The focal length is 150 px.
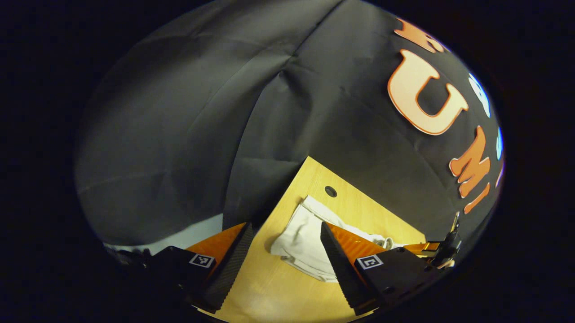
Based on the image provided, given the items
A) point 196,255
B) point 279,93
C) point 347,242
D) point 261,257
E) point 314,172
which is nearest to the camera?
point 196,255

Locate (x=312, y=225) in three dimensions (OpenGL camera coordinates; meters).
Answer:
(0.067, -0.178, -0.338)

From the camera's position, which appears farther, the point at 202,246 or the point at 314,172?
the point at 314,172

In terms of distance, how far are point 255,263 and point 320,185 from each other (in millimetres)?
367

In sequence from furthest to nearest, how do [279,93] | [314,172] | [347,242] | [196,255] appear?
[314,172] > [279,93] > [347,242] > [196,255]

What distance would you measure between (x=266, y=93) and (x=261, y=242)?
44.7cm

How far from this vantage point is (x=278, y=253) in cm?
24.9

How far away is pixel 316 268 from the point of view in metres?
0.23

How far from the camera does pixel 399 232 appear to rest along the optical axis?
18.76 inches

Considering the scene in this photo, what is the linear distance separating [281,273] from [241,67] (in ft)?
1.92

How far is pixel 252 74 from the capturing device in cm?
32.4

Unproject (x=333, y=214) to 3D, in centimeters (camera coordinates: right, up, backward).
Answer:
(14.1, -16.7, -39.0)

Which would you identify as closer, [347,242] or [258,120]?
[347,242]

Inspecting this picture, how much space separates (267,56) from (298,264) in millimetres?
590

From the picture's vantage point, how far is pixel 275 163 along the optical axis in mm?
547

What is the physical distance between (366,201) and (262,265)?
535 mm

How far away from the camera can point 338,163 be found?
0.57m

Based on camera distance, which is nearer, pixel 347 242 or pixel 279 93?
pixel 347 242

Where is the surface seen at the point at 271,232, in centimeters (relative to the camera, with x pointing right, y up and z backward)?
(-3.5, -17.4, -29.3)

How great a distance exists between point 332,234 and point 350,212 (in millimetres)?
408

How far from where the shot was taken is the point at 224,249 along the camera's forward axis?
0.09 m

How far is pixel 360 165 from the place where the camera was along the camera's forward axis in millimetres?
536

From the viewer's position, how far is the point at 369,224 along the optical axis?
0.45 metres
